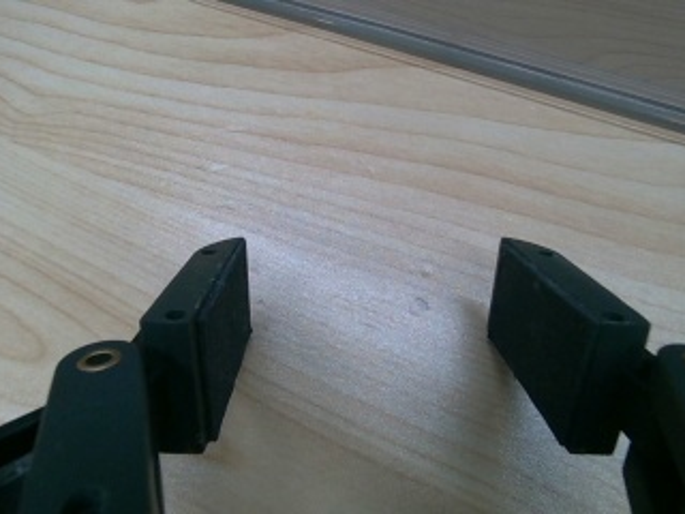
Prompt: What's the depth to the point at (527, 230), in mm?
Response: 124 millimetres

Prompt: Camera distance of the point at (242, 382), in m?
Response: 0.105 metres

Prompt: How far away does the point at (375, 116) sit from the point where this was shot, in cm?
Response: 14.2 centimetres

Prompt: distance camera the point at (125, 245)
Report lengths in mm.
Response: 120 millimetres

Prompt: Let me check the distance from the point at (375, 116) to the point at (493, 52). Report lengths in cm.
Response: 5.0 centimetres

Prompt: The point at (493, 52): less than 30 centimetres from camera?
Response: Yes

